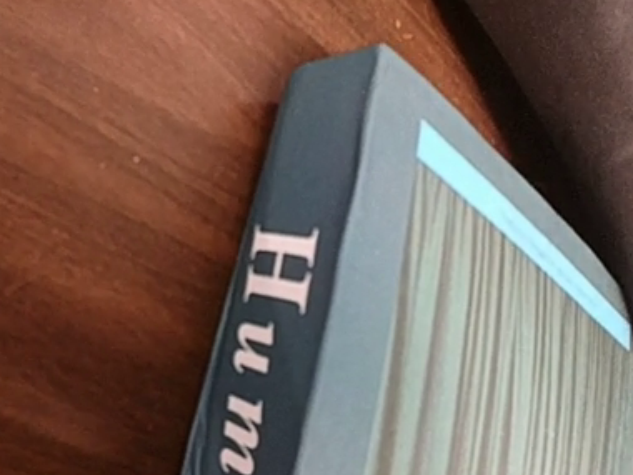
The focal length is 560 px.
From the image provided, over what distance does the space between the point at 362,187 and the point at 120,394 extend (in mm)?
63

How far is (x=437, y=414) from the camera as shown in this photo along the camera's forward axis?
0.339 ft

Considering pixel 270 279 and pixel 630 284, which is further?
pixel 630 284

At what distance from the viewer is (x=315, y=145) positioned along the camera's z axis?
0.110m

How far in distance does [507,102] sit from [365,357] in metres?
0.192

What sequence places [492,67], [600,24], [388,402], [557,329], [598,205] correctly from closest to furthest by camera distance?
[388,402], [557,329], [600,24], [598,205], [492,67]

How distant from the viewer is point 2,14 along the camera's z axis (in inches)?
4.01

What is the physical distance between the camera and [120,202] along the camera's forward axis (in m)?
0.114

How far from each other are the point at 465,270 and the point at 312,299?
0.042m

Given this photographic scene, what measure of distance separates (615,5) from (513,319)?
0.388 ft

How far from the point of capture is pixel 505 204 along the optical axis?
13.6cm

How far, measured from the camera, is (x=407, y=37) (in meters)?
0.200

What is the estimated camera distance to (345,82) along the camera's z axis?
11.3cm

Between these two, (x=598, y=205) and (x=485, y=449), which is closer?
(x=485, y=449)

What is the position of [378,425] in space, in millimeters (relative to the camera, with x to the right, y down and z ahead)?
(11, 32, 92)

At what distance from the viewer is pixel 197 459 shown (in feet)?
0.309

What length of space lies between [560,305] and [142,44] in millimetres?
131

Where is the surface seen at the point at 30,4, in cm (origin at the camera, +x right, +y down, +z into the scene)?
(-6.1, -5.4, 10.7)

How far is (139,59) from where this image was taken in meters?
0.123

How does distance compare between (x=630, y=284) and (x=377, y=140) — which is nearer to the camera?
(x=377, y=140)

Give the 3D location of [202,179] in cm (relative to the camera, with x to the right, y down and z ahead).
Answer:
(-2.6, -1.4, 12.9)

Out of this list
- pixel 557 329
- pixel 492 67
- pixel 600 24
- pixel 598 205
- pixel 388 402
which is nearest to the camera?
pixel 388 402
